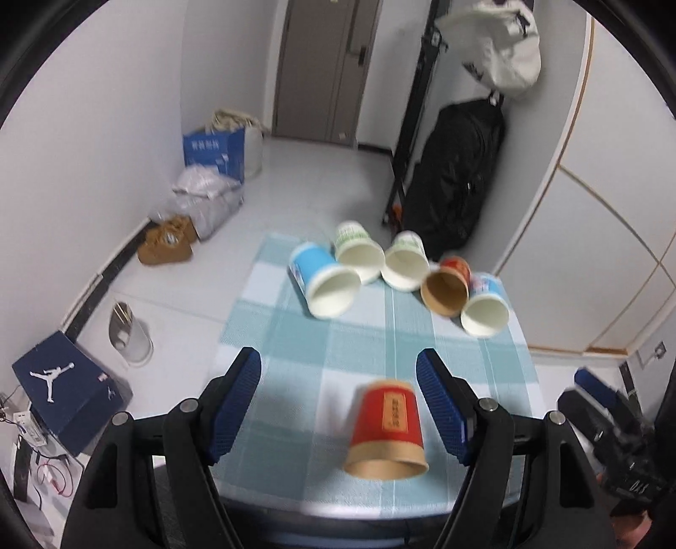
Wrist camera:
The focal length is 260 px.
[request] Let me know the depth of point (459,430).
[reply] Estimated at 6.5 centimeters.
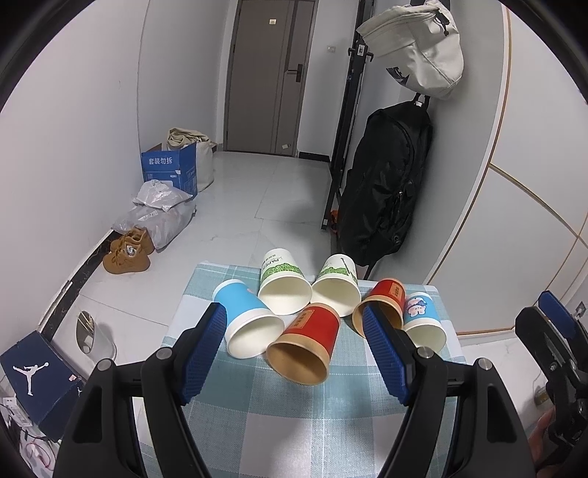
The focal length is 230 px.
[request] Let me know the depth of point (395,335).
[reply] Estimated at 7.7 centimeters.
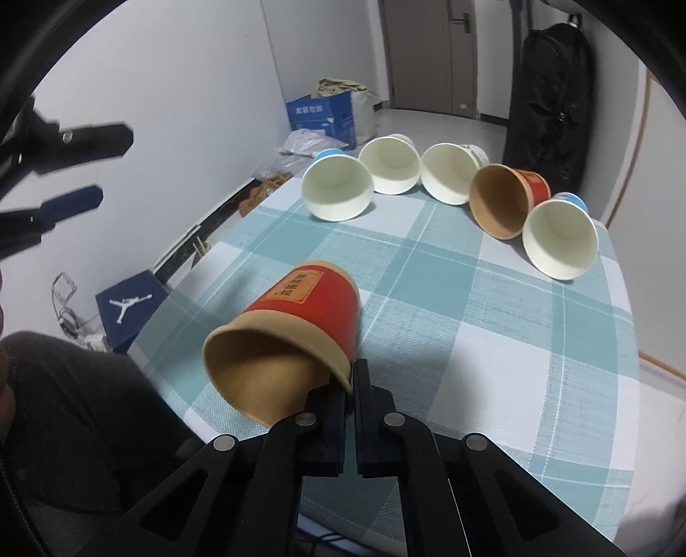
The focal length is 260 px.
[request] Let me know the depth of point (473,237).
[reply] Estimated at 21.6 centimeters.
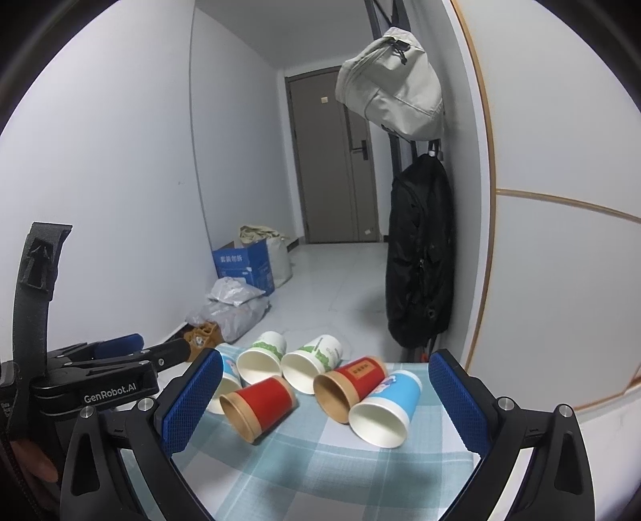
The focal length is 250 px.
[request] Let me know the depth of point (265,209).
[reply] Estimated at 196.4 centimeters.
